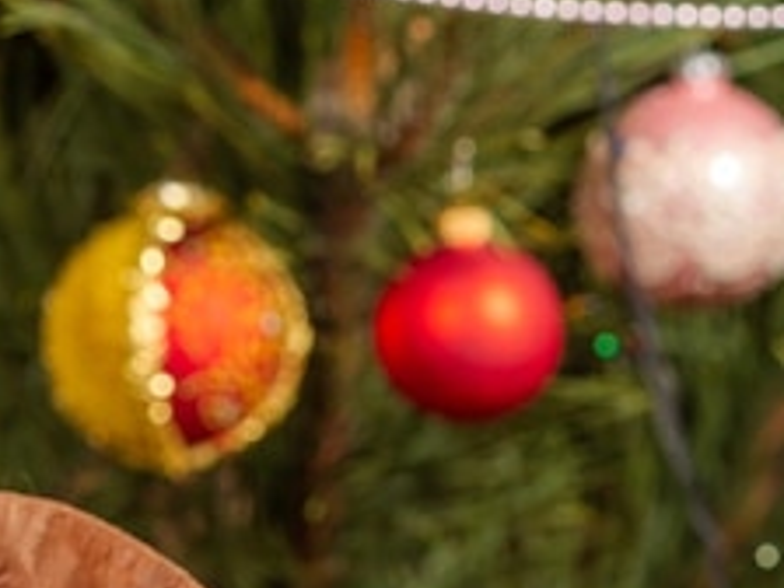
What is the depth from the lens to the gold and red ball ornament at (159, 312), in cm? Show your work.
Opposite edges: (79, 246), (278, 426)
Actual size parallel to the image plane ≈ 12.5 cm
Apparent size = sqrt((278 - 79)^2 + (426 - 246)^2) = 268 px
Focal length ≈ 5460 px
Distance = focal length * actual size / apparent size = 5460 * 12.5 / 268 = 254.7 cm
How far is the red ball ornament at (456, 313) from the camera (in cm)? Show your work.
Opposite edges: (529, 253), (413, 405)
Actual size parallel to the image plane ≈ 8.9 cm
Apparent size = sqrt((529 - 413)^2 + (405 - 253)^2) = 191 px
Distance = focal length * actual size / apparent size = 5460 * 8.9 / 191 = 254.4 cm
